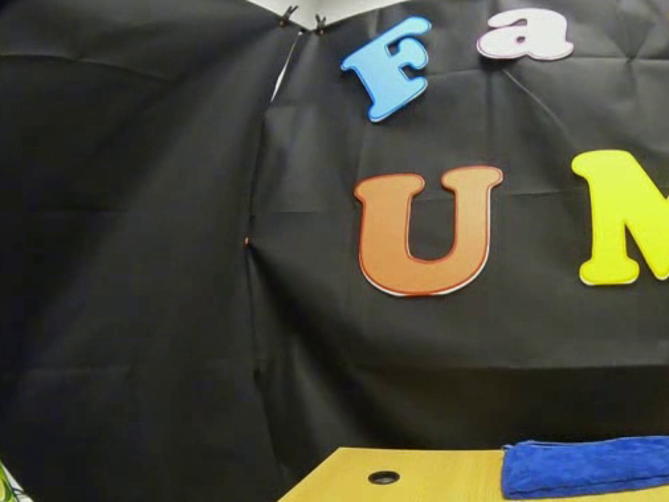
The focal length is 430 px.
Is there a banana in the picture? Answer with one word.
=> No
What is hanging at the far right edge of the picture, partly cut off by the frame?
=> It is a large yellow letter M.
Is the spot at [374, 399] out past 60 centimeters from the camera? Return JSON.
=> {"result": true}
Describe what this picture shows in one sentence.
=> Colourful cut-out letters are fixed to a creased black backdrop, with a light wooden surface holding a blue fabric item in front of it.
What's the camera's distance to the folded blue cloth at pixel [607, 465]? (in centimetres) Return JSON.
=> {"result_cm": 42.1}
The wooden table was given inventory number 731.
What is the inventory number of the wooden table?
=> Number 731
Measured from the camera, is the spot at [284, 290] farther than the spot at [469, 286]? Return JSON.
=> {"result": true}
